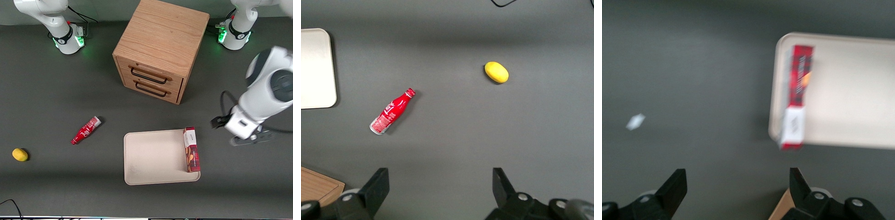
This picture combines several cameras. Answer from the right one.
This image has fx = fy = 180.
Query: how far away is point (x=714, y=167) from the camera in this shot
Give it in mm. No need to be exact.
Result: 492 millimetres
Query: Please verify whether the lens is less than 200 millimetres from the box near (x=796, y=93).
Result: No
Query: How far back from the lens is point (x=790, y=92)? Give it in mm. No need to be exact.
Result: 360 millimetres
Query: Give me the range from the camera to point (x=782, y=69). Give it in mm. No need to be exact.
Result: 442 millimetres
